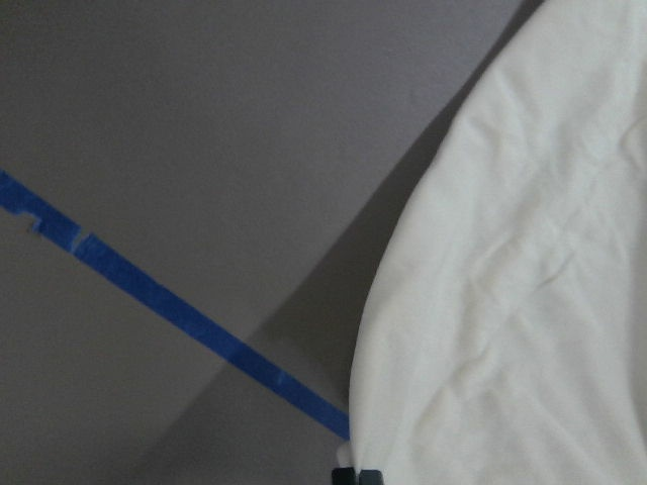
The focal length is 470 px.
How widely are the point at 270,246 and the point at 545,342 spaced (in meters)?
0.15

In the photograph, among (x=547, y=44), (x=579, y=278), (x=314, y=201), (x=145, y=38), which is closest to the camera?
(x=145, y=38)

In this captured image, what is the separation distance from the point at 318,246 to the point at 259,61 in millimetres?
77

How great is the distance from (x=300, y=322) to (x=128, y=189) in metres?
0.09

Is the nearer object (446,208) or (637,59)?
(446,208)

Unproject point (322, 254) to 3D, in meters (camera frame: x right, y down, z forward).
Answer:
(0.000, 0.004, 0.200)

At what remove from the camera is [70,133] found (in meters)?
0.16

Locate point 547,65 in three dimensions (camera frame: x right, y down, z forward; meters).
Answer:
(0.104, -0.084, 0.219)

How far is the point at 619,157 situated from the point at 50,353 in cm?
27.3

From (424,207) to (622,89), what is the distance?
12.3 cm

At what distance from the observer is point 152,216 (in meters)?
0.18

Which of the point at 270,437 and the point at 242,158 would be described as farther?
the point at 270,437

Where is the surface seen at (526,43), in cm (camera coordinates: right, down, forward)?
(9.2, -9.2, 21.3)

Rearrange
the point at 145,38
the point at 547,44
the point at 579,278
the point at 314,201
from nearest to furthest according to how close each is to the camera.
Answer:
1. the point at 145,38
2. the point at 314,201
3. the point at 547,44
4. the point at 579,278

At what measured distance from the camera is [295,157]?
0.621 ft

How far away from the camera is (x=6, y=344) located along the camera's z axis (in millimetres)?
167

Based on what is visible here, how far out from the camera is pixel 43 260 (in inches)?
6.55

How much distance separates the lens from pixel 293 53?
0.598 ft

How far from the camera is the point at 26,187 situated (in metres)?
0.16

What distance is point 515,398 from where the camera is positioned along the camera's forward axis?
9.53 inches

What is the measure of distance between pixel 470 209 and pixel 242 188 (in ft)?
0.34

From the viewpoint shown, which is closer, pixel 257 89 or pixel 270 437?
pixel 257 89

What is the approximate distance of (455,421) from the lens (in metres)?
0.23
